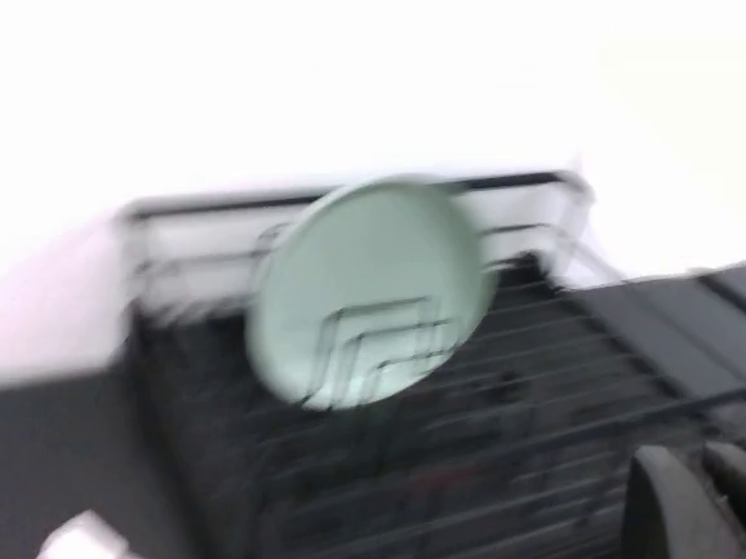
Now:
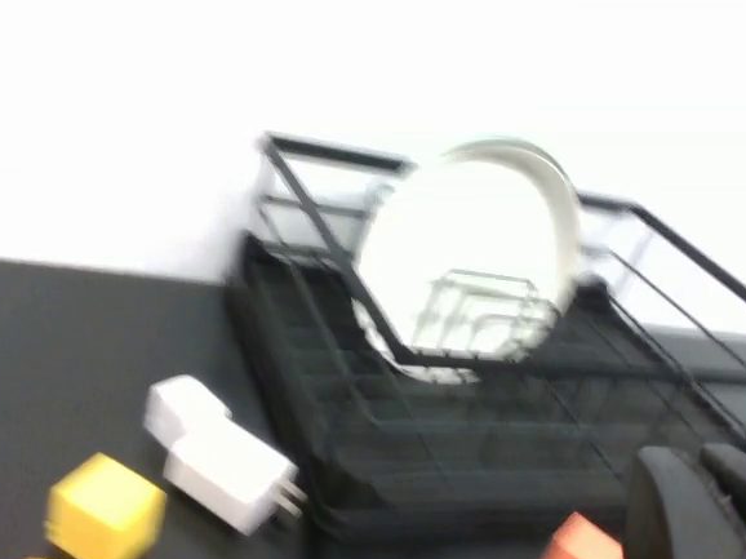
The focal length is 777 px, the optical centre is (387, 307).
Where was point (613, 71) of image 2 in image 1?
[502, 46]
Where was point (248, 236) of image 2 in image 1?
[133, 311]
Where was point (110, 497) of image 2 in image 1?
out of view
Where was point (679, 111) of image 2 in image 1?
[583, 70]
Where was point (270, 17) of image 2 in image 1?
[93, 80]
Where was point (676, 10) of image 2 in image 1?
out of view
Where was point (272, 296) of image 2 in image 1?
[172, 373]
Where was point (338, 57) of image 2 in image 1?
[186, 103]
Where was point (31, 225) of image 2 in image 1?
out of view
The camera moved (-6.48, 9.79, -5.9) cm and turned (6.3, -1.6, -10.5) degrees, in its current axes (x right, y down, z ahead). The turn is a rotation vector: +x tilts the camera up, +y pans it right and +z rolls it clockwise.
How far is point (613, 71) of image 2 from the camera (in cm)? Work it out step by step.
Same point in image 1: (502, 46)
Lens distortion: small
Without the rotation = (502, 46) rotated by (-6.3, 1.6, 10.5) degrees = (558, 163)
Disparity in y = 163 - 71 = 92 px
Pixels from centre = 163 - 307 = -144 px
Depth = (focal length * move down - pixels from centre * move ahead) / disparity = (777 * 9.79 - (-144) * (-5.9)) / 92 = (7606.83 - 849.6) / 92 = 6757.23 / 92 = 73.4 cm
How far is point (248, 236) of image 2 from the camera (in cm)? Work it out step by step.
Same point in image 1: (133, 311)
Lens distortion: small
Without the rotation = (133, 311) rotated by (-6.3, 1.6, 10.5) degrees = (152, 352)
Disparity in y = 352 - 236 = 116 px
Pixels from centre = 352 - 307 = 45 px
Depth = (focal length * move down - pixels from centre * move ahead) / disparity = (777 * 9.79 - 45 * (-5.9)) / 116 = (7606.83 - (-265.5)) / 116 = 7872.33 / 116 = 67.9 cm
